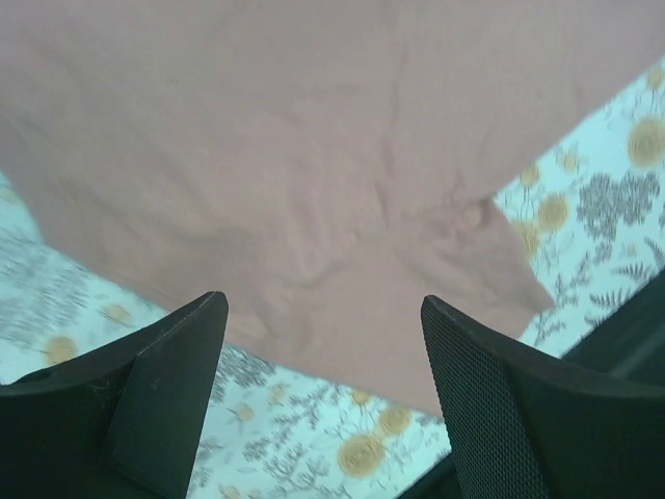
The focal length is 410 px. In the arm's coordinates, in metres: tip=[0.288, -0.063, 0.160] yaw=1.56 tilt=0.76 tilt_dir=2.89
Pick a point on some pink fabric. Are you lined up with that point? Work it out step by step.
Pink fabric: at (301, 158)
Spot straight below the gripper: (277, 249)
Offset right in the picture ≈ 0.018 m
Offset up in the picture ≈ 0.064 m
Picture right, in the arm's axes = (cos(yaw), sin(yaw)) = (cos(1.56), sin(1.56)) = (0.011, 1.000)
Picture up, in the arm's axes = (-sin(yaw), cos(yaw)) = (-1.000, 0.011)
Move = offset right × picture right + offset up × picture up = 0.018 × (0.011, 1.000) + 0.064 × (-1.000, 0.011) = (-0.064, 0.019) m
Target = tip + move = (0.288, -0.063) + (-0.064, 0.019) = (0.224, -0.044) m
Distance to move = √((-0.064)² + 0.019²) = 0.067 m
Lined up (within 0.02 m)? 0.067 ≥ 0.02, so no
